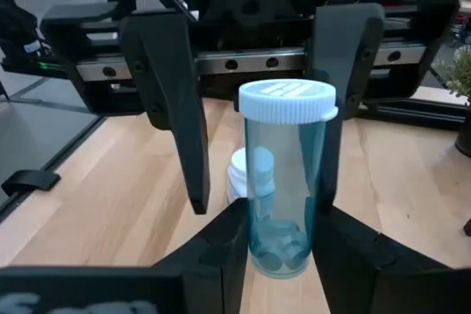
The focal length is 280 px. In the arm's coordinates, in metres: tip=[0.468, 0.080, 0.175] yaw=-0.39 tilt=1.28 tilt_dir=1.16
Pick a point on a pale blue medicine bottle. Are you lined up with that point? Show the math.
Pale blue medicine bottle: at (288, 108)
Spot straight below the gripper: (276, 206)
Offset right in the picture ≈ -0.003 m
Offset up in the picture ≈ -0.013 m (measured in the arm's xy plane; from this camera angle, the point appears above the landing spot)
Picture right, in the arm's axes = (cos(yaw), sin(yaw)) = (cos(-0.39), sin(-0.39)) = (0.925, -0.380)
Picture up, in the arm's axes = (-sin(yaw), cos(yaw)) = (0.380, 0.925)
Move = offset right * picture right + offset up * picture up = -0.003 * (0.925, -0.380) + (-0.013) * (0.380, 0.925) = (-0.008, -0.011) m
New position = tip + move = (0.468, 0.080) + (-0.008, -0.011) = (0.460, 0.069) m
Distance to move = sqrt((-0.008)^2 + (-0.011)^2) = 0.014 m
Lined up (within 0.02 m)? 0.014 < 0.02, so yes
